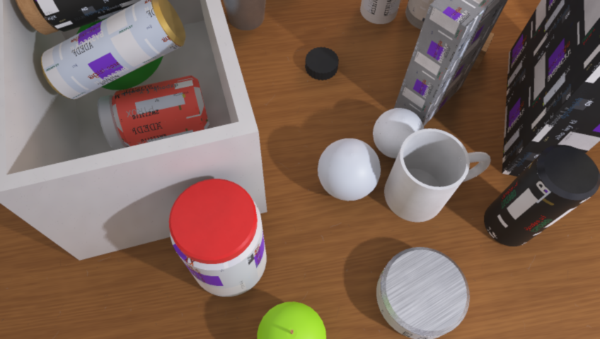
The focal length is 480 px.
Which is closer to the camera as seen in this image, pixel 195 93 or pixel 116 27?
pixel 116 27

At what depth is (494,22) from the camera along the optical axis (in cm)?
50.5

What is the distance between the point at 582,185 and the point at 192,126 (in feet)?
1.245

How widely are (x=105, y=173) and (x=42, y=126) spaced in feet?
0.443

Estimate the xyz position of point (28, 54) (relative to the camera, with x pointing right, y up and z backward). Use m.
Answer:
(-0.260, 0.110, -0.464)

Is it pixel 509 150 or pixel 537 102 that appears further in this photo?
pixel 509 150

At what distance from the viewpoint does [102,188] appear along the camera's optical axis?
1.268 feet

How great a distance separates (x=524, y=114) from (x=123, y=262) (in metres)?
0.454

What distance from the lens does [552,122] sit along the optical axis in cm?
45.6

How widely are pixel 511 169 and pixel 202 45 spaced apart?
407 millimetres

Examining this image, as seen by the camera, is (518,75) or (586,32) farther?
(518,75)

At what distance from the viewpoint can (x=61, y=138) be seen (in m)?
0.498

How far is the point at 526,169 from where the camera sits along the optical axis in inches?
17.19

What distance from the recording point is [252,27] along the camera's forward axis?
64.2cm

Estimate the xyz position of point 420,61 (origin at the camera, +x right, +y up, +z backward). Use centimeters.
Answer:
(12.3, 11.0, -49.1)

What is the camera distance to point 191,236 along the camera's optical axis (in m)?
0.382

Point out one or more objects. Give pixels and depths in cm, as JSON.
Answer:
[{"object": "jar", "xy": [153, 112], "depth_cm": 51.0}, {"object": "can", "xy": [113, 48], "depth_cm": 44.8}, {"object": "ball", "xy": [395, 130], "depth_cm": 51.7}]

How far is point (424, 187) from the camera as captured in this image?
0.452 m
